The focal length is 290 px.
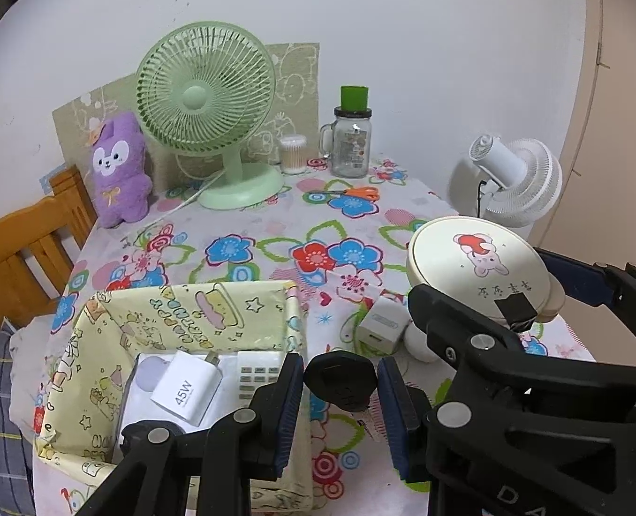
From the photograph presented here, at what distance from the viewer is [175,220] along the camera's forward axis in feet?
1.560

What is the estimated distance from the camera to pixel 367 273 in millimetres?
353

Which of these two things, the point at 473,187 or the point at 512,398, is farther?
the point at 473,187

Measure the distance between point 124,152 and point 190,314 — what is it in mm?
418

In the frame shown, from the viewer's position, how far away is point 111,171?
1.391 feet

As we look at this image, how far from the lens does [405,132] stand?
0.685m

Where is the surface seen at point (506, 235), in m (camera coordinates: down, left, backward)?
(-0.014, -0.100, -0.130)

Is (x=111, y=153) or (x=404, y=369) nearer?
(x=404, y=369)

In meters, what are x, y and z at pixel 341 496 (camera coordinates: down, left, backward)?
(0.181, -0.015, -0.164)

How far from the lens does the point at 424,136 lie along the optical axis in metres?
0.708

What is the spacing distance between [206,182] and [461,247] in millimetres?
527

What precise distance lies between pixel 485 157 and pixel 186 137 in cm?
66.8

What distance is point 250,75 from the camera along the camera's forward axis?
1.062ft

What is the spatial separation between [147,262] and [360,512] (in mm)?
415

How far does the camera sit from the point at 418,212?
465 mm

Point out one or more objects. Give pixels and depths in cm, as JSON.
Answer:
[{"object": "black-headed key", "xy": [341, 379], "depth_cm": 11.1}, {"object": "small white adapter", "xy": [383, 328], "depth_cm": 26.0}]

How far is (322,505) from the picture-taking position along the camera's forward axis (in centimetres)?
15.9

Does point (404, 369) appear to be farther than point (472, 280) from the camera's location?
Yes
